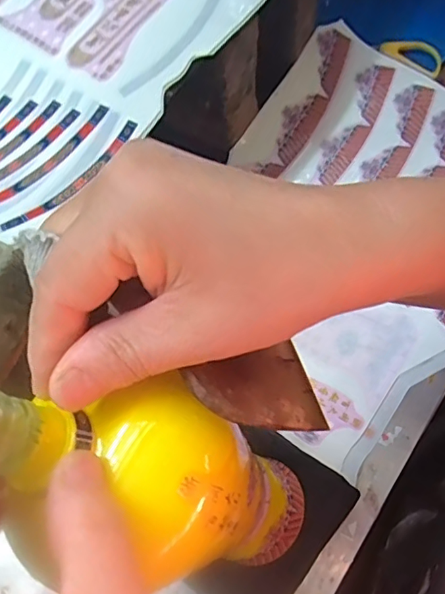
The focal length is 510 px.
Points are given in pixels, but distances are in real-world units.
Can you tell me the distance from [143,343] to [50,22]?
32.8 centimetres

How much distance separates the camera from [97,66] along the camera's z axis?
0.398 m

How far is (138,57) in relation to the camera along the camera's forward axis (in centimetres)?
39.4

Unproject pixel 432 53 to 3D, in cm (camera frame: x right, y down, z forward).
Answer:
(21.4, -23.6, 53.7)

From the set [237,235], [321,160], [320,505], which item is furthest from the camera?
[321,160]

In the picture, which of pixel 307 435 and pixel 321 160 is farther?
pixel 321 160

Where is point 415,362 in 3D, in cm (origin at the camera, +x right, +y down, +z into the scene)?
(16.3, 5.6, 40.6)

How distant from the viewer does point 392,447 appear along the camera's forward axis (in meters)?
0.386

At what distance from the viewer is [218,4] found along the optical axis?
15.95 inches

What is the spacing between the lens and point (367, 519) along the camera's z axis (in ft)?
1.194

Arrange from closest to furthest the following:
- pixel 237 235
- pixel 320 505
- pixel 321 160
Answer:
pixel 237 235
pixel 320 505
pixel 321 160

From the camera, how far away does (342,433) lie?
394mm

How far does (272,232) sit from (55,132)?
261 millimetres

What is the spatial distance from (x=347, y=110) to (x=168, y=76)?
0.718ft

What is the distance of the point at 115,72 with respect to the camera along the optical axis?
0.393 m

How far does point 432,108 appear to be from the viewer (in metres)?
0.520

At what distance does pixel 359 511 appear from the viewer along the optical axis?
369mm

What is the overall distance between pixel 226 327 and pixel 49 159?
24.7 centimetres

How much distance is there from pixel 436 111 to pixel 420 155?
4.7 cm

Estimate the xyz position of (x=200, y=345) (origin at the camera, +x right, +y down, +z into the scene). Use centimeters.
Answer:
(-0.6, 1.8, 17.4)

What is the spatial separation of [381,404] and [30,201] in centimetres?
29.1

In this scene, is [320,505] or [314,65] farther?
[314,65]

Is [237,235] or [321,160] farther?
[321,160]
